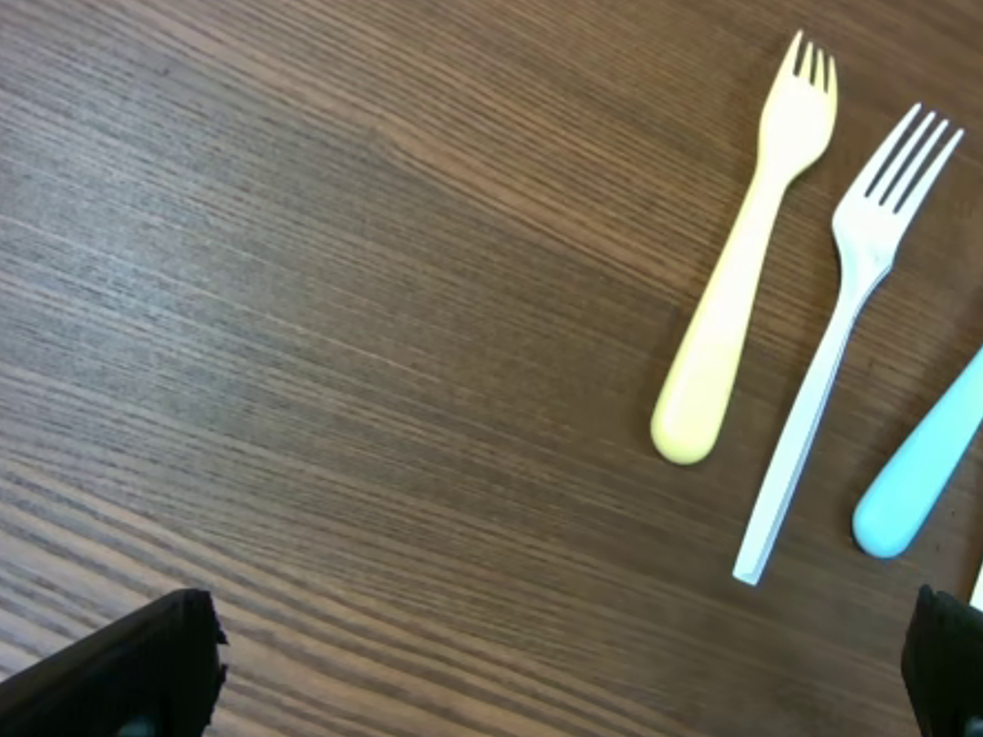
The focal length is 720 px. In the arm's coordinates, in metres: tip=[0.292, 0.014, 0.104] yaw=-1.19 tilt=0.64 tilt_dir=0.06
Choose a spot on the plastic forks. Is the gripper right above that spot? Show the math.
Plastic forks: at (837, 333)
Spot straight below the gripper: (469, 545)
Error right in the image ≈ 0.124 m
Error up in the image ≈ 0.070 m
Image right, in the arm's axes = (cos(yaw), sin(yaw)) = (cos(-1.19), sin(-1.19)) = (0.372, -0.928)
Image up, in the arm's axes = (-sin(yaw), cos(yaw)) = (0.928, 0.372)
Move = error right × image right + error up × image up = 0.124 × (0.372, -0.928) + 0.070 × (0.928, 0.372) = (0.111, -0.089) m
Target = tip + move = (0.292, 0.014) + (0.111, -0.089) = (0.403, -0.075) m
Length of the move = √(0.111² + (-0.089)²) = 0.142 m
Lined up (within 0.02 m)? 0.142 ≥ 0.02, so no
